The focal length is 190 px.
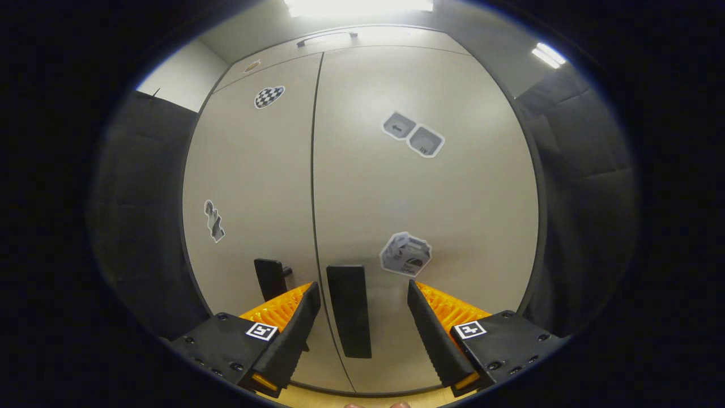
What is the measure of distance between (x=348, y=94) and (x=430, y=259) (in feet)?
0.720

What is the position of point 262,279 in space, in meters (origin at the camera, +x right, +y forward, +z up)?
(-0.096, 0.139, -0.077)

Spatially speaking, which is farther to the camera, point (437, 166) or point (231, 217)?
point (231, 217)

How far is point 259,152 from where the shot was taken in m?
0.180

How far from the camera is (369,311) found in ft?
0.536

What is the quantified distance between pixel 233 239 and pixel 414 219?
212 mm

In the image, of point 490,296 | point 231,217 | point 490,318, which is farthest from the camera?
point 231,217

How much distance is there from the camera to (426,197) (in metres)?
0.160

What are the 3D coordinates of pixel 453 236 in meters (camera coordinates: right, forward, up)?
(0.085, 0.156, -0.031)

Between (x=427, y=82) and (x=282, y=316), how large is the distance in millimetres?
289

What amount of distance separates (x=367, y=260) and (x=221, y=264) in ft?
0.672

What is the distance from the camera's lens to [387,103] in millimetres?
166

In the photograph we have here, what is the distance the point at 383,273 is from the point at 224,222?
20.6cm

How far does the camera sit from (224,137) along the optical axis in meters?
0.188

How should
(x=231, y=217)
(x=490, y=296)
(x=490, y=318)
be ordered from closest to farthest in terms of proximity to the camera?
(x=490, y=318) → (x=490, y=296) → (x=231, y=217)

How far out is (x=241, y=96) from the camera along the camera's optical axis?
0.623ft

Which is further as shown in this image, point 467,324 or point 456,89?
point 456,89

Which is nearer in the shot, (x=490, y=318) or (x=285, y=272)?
(x=490, y=318)

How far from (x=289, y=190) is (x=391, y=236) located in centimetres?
11.4

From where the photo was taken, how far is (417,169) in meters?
0.162

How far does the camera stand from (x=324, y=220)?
170mm

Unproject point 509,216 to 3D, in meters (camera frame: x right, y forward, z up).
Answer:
(0.154, 0.147, -0.010)

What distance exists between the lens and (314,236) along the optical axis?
171mm
